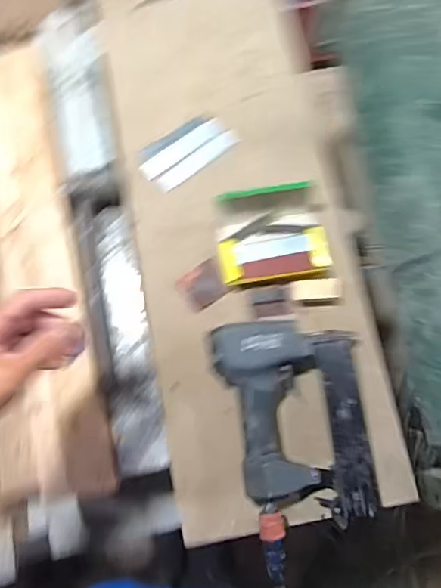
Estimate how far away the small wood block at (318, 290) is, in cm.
64.4
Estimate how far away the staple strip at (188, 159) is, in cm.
71.0
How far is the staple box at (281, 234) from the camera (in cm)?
65.6
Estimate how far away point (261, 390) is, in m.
0.57
